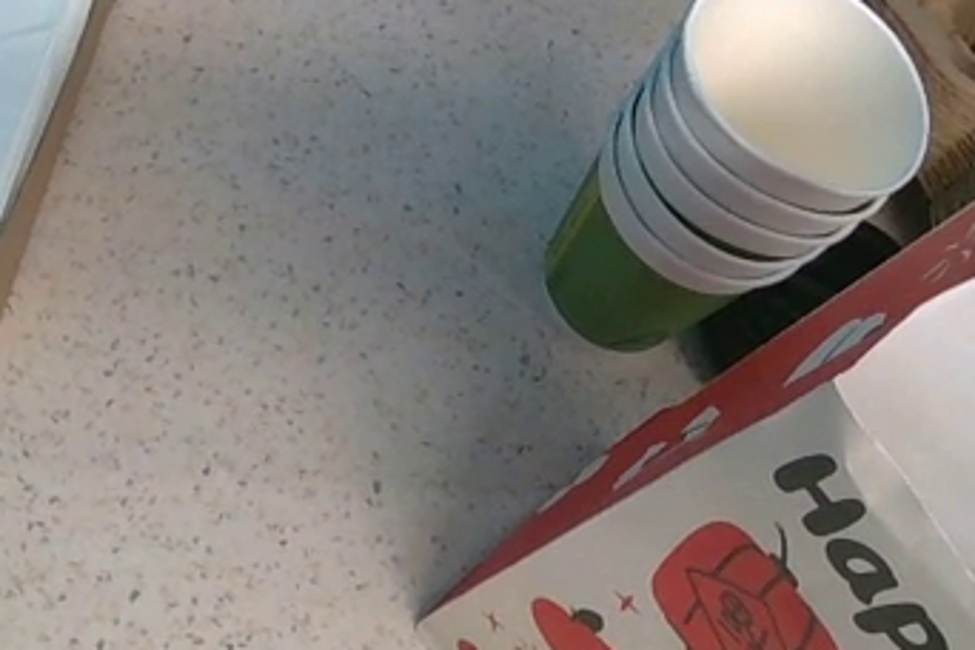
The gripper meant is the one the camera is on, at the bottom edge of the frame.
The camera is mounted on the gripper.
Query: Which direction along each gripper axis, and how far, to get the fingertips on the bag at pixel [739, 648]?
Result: 2.1 in to the right / 4.8 in down / 4.1 in forward
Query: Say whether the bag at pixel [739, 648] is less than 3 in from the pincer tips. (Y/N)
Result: N
